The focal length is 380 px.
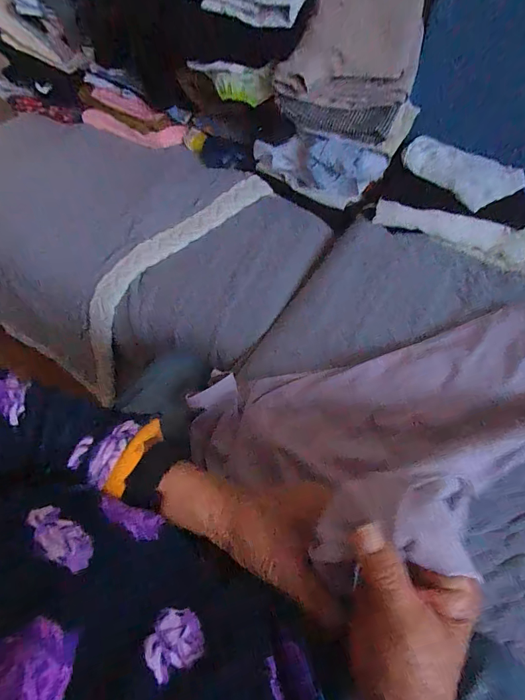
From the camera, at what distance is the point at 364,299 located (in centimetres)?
58.0

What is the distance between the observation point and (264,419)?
463mm

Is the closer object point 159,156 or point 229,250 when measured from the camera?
point 229,250

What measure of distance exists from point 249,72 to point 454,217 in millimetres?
412

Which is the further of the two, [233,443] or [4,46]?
[4,46]

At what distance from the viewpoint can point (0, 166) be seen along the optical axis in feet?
4.42

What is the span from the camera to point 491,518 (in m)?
0.39

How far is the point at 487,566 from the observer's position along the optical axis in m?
0.37

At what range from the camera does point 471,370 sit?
473 millimetres

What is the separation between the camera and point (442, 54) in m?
0.62

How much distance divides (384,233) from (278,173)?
0.24m

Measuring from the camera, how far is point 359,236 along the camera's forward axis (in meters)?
0.69

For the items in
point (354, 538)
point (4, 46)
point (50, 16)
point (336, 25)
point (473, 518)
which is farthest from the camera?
point (4, 46)

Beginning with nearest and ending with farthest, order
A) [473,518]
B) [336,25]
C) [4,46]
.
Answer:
[473,518], [336,25], [4,46]

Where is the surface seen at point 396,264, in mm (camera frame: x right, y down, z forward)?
(225, -141, 650)

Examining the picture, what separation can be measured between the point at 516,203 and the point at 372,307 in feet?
1.03

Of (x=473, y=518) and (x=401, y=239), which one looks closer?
(x=473, y=518)

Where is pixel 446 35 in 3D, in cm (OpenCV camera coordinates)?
(27.8, -47.0, 60.8)

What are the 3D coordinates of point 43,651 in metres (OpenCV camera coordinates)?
(-0.085, 0.118, 0.142)

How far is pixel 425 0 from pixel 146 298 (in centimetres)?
60.9

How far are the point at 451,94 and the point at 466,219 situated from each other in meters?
0.20

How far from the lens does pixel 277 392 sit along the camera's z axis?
483 mm

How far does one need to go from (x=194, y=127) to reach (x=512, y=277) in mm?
696
